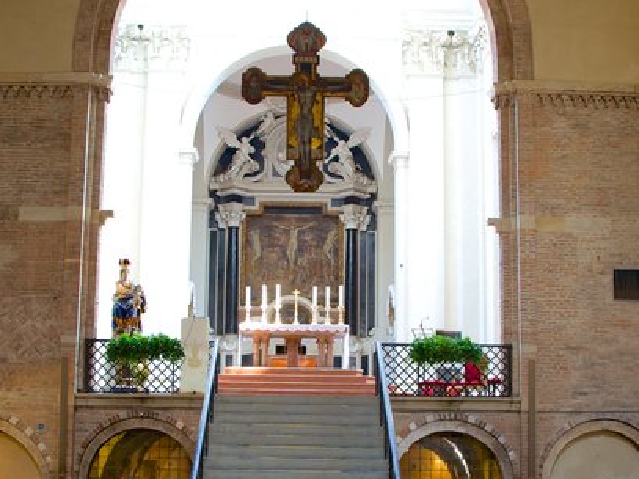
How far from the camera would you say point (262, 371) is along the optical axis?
21969 mm

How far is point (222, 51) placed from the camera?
92.6 ft

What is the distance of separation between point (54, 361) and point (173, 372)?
6.17ft

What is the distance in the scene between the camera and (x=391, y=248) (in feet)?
108

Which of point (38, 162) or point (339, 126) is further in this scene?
point (339, 126)

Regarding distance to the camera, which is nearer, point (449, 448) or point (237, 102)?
point (449, 448)

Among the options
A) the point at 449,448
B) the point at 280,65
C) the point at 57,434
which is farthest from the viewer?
the point at 280,65

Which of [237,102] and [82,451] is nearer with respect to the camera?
[82,451]

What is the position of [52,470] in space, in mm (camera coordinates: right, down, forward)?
(-4047, 3500, 18559)

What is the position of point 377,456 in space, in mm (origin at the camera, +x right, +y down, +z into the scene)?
(837, 3127, 17691)

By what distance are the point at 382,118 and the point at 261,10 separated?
5830 millimetres

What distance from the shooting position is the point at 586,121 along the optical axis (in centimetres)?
2018

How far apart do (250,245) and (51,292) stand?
13.3 meters

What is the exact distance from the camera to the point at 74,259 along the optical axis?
19242 millimetres

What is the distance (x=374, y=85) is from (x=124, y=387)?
11.7 metres

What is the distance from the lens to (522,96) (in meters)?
20.1

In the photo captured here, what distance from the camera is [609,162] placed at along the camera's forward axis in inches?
789

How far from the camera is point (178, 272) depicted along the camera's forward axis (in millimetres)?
27597

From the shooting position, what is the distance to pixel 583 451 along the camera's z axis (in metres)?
19.3

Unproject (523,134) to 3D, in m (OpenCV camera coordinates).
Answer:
(3.30, -1.70, 19.98)

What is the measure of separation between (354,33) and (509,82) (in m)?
8.66

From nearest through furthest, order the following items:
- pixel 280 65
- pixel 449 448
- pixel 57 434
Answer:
1. pixel 57 434
2. pixel 449 448
3. pixel 280 65

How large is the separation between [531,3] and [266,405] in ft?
26.0
